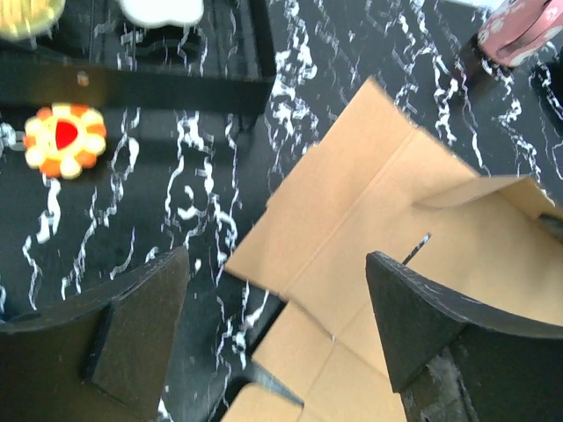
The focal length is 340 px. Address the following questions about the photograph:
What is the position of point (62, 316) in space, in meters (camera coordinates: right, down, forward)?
(-0.047, 0.022, 0.072)

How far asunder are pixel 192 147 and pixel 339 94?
0.189m

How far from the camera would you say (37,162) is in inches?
10.85

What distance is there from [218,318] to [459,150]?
0.353 m

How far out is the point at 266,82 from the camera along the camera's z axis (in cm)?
28.7

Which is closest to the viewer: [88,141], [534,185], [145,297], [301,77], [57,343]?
[57,343]

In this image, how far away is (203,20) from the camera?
15.48 inches

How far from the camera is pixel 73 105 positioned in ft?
0.945

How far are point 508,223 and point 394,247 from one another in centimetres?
9.4

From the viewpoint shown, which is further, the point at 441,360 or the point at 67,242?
the point at 67,242

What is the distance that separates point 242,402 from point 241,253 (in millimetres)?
114

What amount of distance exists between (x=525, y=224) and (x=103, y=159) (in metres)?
0.365

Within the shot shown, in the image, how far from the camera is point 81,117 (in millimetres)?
287

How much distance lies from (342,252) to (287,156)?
0.379 feet

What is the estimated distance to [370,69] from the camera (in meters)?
0.438

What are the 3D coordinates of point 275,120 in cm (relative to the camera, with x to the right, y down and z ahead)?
(-0.7, -10.0, 36.8)

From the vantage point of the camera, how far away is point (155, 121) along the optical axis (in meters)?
0.329

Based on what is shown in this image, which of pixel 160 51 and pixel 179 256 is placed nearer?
pixel 179 256

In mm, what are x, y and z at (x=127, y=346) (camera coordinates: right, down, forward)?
(-41, 35, 90)

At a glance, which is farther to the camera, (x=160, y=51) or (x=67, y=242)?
(x=160, y=51)

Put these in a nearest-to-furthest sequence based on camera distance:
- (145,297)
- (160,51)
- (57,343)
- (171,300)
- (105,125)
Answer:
(57,343) → (145,297) → (171,300) → (105,125) → (160,51)

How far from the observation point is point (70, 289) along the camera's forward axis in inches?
10.14

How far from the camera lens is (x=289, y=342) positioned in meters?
0.283
